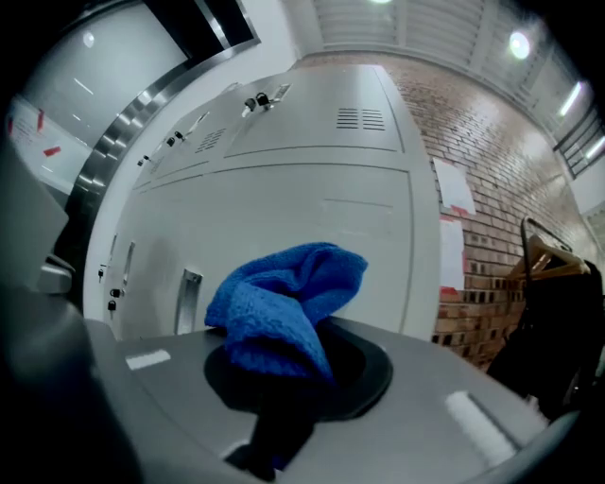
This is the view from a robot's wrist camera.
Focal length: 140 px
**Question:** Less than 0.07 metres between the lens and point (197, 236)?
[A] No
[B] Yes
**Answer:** [A] No

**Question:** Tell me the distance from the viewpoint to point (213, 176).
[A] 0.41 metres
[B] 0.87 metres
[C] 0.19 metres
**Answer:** [C] 0.19 metres

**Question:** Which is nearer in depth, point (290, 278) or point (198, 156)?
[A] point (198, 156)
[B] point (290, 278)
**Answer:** [B] point (290, 278)

